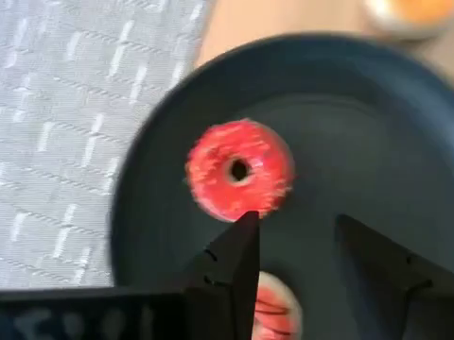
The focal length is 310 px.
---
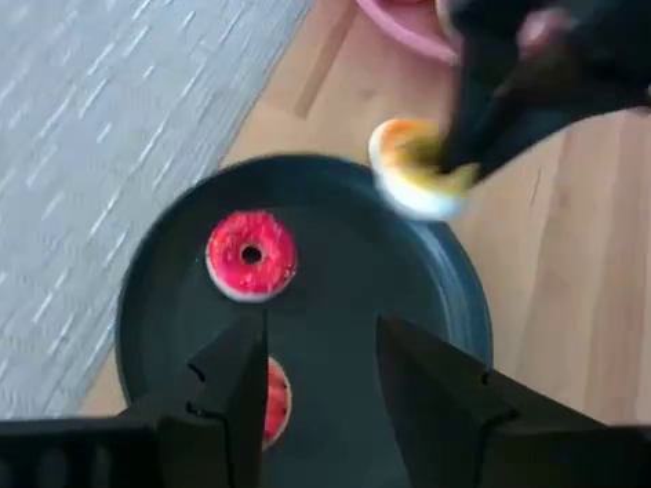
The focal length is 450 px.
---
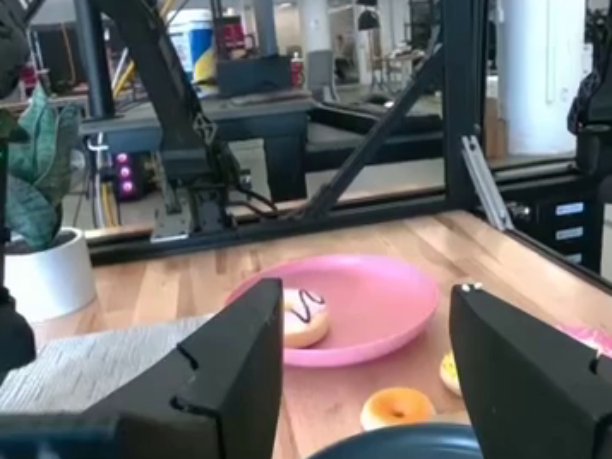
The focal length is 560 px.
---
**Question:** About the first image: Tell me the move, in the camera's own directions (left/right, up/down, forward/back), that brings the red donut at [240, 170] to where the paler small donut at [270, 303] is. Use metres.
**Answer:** 0.017 m right / 0.071 m down / 0.006 m back

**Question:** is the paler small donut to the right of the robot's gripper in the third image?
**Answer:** yes

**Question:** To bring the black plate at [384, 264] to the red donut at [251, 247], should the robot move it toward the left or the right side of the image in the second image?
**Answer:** left

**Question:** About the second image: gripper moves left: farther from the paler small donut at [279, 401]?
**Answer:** no

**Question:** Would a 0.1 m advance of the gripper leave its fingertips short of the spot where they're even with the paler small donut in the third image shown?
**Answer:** yes

